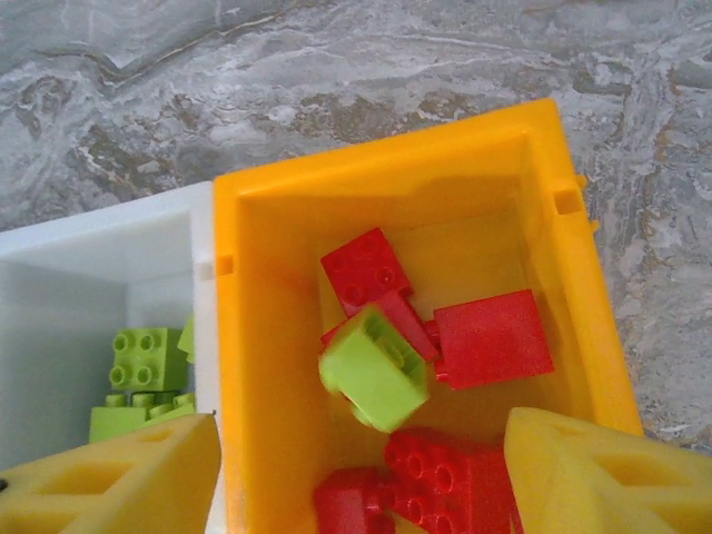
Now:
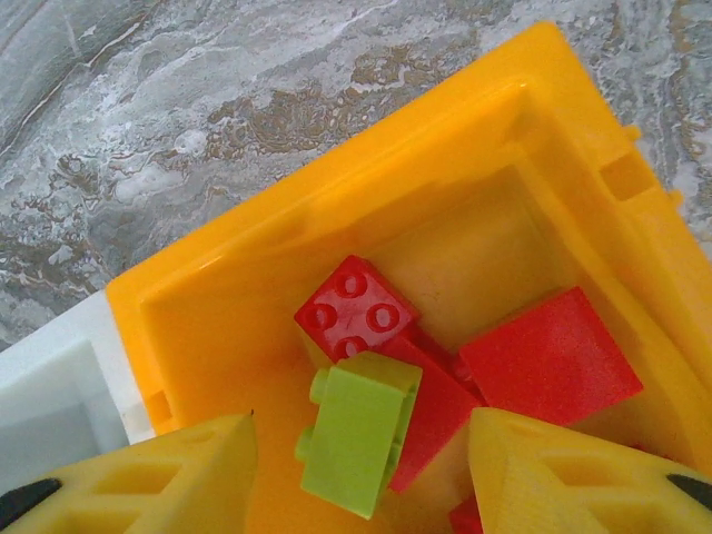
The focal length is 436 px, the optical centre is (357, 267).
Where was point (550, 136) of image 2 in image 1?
[533, 169]
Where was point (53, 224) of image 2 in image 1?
[152, 142]
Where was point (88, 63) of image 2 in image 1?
[223, 33]
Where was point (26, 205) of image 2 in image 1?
[135, 121]
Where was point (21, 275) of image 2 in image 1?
[111, 173]
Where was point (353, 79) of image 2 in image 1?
[419, 106]
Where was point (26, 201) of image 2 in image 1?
[136, 119]
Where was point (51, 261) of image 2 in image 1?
[140, 170]
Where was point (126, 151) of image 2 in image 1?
[229, 105]
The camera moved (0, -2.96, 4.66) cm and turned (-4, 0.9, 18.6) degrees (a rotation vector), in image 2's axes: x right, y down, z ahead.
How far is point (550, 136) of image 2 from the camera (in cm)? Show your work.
Match in image 1: (533, 169)
Lens distortion: small
With the camera's turn undone = (533, 169) rotated by (4, -0.9, -18.6) degrees = (483, 86)
Parallax in x = 483 − 550 = -67 px
Pixels from centre = 483 − 357 = 126 px
Depth = (focal length × move right − pixels from centre × move ahead) ÷ parallax = (436 × 0 − 126 × 4.66) ÷ (-67) = (0 − 587.16) ÷ (-67) = -587.16 ÷ (-67) = 8.8 cm
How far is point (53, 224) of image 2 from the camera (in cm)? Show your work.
Match in image 1: (152, 142)
Lens distortion: small
With the camera's turn undone = (152, 142) rotated by (4, -0.9, -18.6) degrees = (105, 183)
Parallax in x = 105 − 53 = 52 px
Pixels from centre = 105 − 357 = -252 px
Depth = (focal length × move right − pixels from centre × move ahead) ÷ parallax = (436 × 0 − (-252) × 4.66) ÷ 52 = (0 − (-1174.32)) ÷ 52 = 1174.32 ÷ 52 = 22.6 cm
